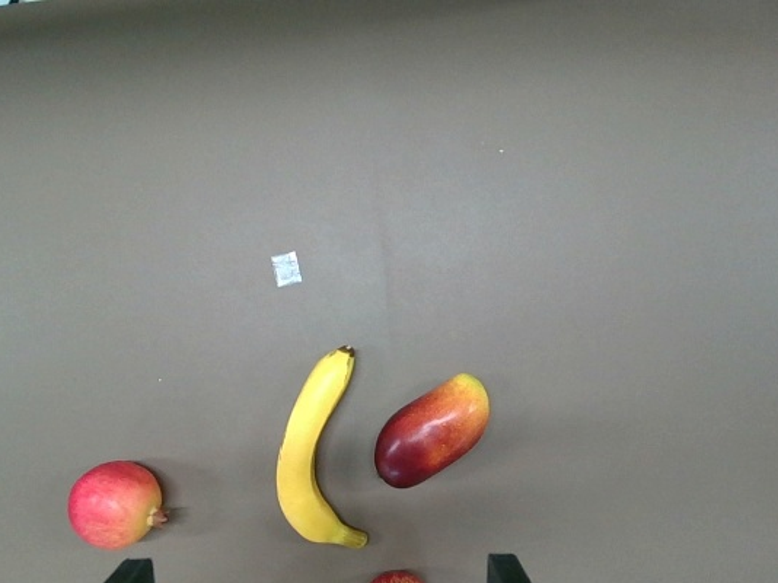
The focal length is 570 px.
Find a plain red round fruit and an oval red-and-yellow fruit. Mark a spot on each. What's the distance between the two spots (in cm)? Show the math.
Plain red round fruit: at (112, 502), depth ≈ 48.8 cm
Oval red-and-yellow fruit: at (433, 430), depth ≈ 48.4 cm
Difference across the image ≈ 28.5 cm
Depth difference = 48.8 − 48.4 = 0.4 cm
Straight-line distance = √(difference across the image² + depth difference²) = √(28.5² + 0.4²) = 28.5 cm
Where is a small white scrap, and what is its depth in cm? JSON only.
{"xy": [287, 268], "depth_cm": 53.5}
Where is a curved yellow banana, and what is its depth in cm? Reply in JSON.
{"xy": [312, 455], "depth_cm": 51.3}
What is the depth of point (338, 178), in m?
0.529
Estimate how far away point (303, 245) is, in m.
0.534
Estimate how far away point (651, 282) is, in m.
0.522
